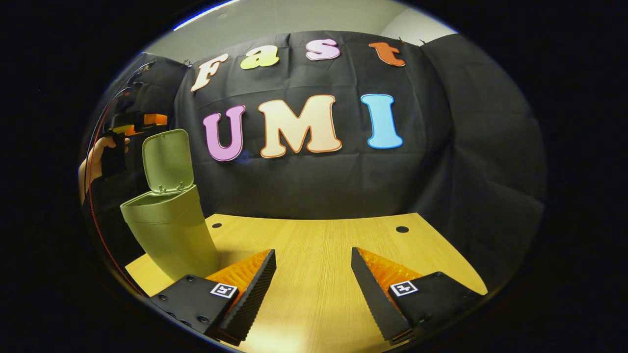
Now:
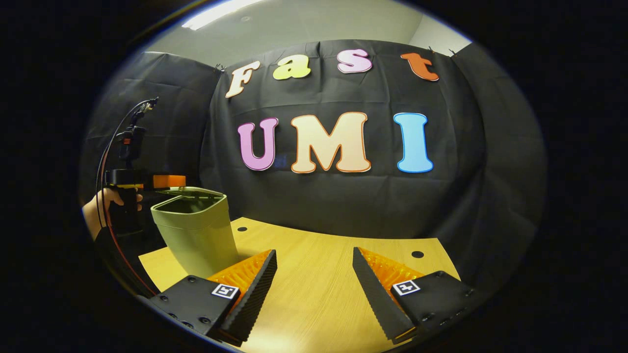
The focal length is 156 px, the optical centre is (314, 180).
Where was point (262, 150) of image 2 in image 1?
[229, 139]
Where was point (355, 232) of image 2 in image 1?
[334, 214]
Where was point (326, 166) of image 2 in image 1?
[296, 148]
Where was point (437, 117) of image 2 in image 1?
[404, 98]
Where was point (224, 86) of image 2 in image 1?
[190, 80]
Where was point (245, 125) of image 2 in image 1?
[210, 116]
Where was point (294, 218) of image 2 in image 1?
[269, 207]
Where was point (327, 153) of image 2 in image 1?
[297, 135]
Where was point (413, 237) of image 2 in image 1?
[393, 213]
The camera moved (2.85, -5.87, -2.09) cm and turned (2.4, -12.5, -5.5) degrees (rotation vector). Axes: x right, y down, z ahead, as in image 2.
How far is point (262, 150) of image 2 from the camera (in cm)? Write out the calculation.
Match in image 1: (229, 139)
Lens distortion: too large to triangulate
Estimated depth ≈ 80.1 cm
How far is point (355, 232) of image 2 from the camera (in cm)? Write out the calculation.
Match in image 1: (334, 214)
Lens distortion: too large to triangulate
Estimated depth ≈ 70.5 cm
